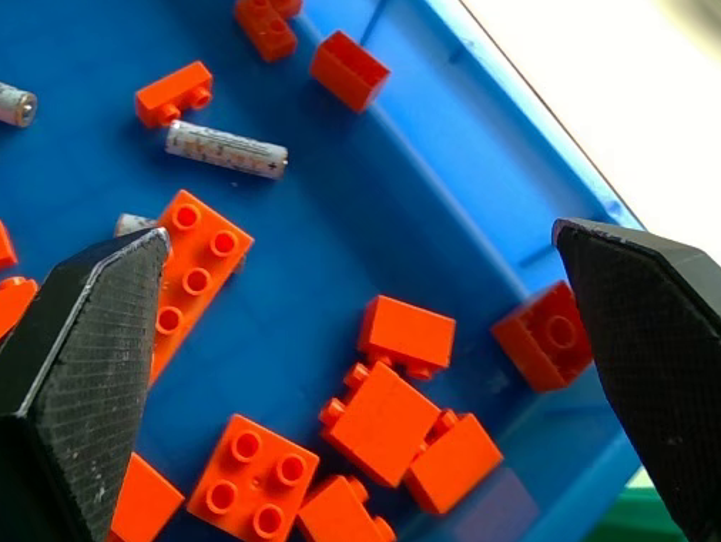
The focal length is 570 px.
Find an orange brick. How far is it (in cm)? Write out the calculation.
Location: (250, 494)
Endpoints: (210, 461), (299, 507)
Apparent size = √((299 - 210)² + (507 - 461)²) = 100 px
Real size ≈ 2.8 cm
Distance = focal length · real size / apparent size = 570 · 2.8 / 100 = 16.0 cm
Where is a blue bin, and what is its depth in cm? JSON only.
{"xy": [423, 198], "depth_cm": 23.2}
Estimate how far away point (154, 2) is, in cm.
24.6
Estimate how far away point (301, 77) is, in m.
0.245
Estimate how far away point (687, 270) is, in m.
0.069
